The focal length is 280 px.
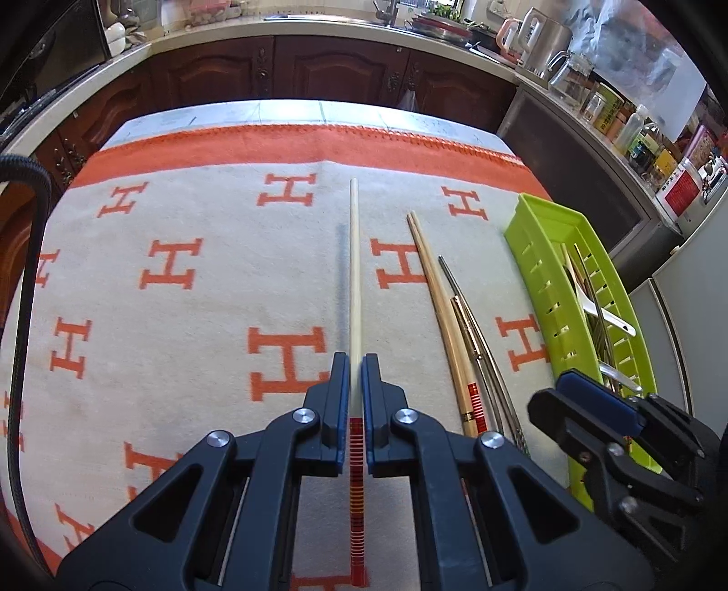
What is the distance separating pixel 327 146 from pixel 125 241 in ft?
0.730

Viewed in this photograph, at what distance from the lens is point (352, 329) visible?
13.5cm

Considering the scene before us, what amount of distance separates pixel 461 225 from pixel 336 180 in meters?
0.124

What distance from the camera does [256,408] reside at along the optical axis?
13.6 cm

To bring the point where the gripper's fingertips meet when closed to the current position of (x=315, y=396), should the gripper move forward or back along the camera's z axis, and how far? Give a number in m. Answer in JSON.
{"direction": "back", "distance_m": 0.039}

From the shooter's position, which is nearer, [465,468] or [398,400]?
[465,468]

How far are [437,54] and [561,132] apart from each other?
40.7 centimetres

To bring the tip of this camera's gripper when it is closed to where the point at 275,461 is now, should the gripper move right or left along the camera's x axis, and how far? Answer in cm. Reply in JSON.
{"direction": "left", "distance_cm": 2.1}

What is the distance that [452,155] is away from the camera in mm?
322

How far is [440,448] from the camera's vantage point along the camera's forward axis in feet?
0.216

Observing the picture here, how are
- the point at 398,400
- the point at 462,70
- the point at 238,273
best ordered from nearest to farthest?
the point at 398,400, the point at 238,273, the point at 462,70

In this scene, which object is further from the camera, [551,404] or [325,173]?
[325,173]

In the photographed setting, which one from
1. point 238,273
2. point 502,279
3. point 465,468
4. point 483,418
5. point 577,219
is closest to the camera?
point 465,468

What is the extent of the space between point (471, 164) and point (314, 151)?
0.203 meters

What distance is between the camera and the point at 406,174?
273 mm

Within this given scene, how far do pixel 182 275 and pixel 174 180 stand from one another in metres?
0.121

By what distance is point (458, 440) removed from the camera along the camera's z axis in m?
0.072

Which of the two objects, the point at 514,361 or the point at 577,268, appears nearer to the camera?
the point at 514,361

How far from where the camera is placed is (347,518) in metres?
0.111

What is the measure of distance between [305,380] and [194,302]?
0.089 metres

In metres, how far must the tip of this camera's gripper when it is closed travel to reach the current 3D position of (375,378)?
0.031

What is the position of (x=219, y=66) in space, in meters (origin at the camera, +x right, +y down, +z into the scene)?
(-0.365, -0.582, 0.508)

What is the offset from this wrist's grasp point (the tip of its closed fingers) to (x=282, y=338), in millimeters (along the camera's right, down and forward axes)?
(-44, -3, 31)

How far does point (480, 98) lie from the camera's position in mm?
701

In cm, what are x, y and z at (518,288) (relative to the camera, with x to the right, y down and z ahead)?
(14.2, 0.4, 21.8)

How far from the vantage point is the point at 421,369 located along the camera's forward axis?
16.5 cm

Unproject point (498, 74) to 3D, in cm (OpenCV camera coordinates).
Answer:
(44.5, -66.0, 61.0)
